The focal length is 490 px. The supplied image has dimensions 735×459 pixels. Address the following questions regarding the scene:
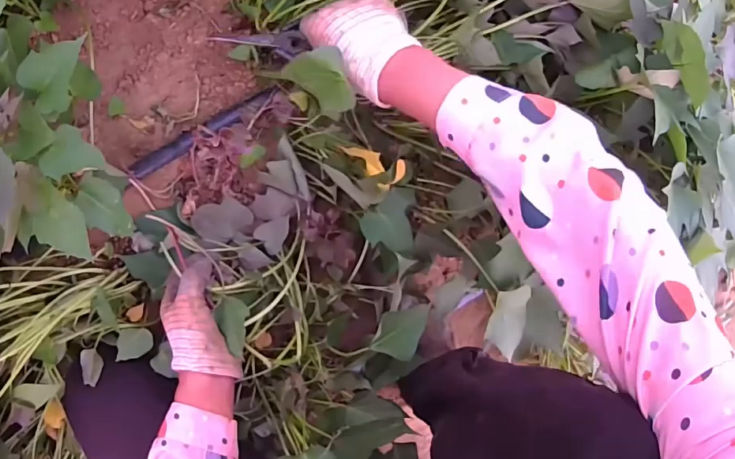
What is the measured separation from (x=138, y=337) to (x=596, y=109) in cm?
58.6

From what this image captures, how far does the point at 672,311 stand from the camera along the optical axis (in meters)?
0.241

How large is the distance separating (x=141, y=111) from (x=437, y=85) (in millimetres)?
341

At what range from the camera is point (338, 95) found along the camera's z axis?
41.1cm

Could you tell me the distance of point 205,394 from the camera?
16.03 inches

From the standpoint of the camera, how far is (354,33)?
0.396 metres

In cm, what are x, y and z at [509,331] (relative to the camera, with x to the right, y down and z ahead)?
(14.9, 10.3, 48.1)

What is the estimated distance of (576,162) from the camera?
12.36 inches

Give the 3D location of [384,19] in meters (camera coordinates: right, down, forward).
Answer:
(0.020, -0.182, 0.398)

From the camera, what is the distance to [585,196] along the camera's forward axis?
0.307m

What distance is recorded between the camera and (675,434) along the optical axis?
0.625ft

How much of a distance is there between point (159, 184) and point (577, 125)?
434 millimetres

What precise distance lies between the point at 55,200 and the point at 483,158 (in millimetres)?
325

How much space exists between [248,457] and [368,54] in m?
0.420

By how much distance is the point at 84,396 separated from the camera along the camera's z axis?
0.415 m

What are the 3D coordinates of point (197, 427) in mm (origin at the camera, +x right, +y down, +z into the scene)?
(-147, 179, 390)

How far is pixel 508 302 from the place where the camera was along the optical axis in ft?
1.559

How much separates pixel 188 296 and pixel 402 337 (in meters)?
0.219
